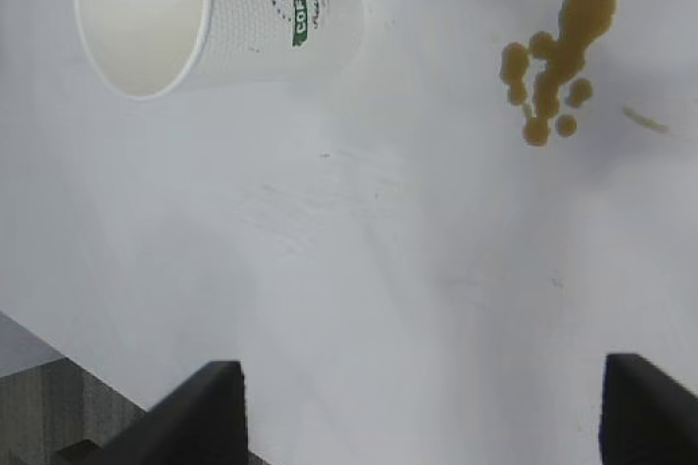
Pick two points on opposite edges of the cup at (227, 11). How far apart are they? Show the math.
Actual size ≈ 13.1 cm
Edge pixels: (76, 11), (361, 11)
Size in the image = 361 − 76 = 285 px
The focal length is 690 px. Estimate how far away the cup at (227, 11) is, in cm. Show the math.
Depth = focal length × actual size / size in the image = 690 × 13.1 / 285 = 31.7 cm
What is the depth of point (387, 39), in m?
0.345
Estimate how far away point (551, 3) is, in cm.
29.7
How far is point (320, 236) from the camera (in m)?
0.387
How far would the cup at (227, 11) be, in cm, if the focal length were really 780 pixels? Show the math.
Depth = focal length × actual size / size in the image = 780 × 13.1 / 285 = 35.9 cm
